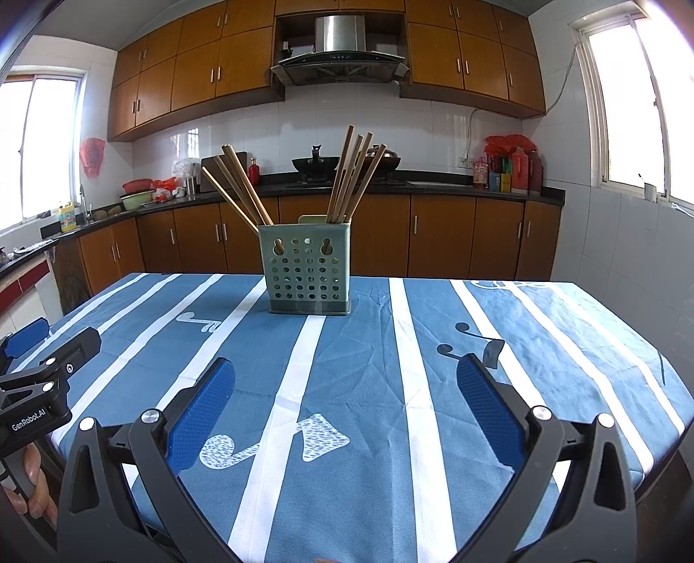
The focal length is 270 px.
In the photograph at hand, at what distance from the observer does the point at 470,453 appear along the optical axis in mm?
177

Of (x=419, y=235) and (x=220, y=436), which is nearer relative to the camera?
(x=220, y=436)

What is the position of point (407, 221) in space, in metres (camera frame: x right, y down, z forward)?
(0.339, -0.337, 1.459)

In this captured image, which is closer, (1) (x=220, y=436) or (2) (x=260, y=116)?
(1) (x=220, y=436)

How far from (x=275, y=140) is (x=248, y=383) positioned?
6.461 ft

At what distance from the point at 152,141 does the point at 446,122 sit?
2564mm

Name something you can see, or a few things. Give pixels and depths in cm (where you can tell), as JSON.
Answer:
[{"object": "green perforated utensil holder", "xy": [306, 269], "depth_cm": 37.8}, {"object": "wok", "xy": [316, 166], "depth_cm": 150.3}, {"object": "dark counter", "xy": [433, 184]}]

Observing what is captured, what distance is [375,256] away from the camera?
5.069ft

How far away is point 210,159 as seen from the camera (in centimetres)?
176.8

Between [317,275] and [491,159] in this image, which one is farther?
[491,159]

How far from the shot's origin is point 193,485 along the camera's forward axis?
14.0 cm

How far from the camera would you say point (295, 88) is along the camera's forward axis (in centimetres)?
162.3

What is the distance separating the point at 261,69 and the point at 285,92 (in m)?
0.389

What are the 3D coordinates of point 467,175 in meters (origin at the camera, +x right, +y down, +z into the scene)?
(0.944, -0.832, 1.843)

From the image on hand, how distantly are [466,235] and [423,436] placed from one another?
4.889 feet

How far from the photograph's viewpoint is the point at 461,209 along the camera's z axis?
1.419 metres

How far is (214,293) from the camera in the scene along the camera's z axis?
47.3 cm

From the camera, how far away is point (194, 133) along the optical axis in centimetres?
173.0
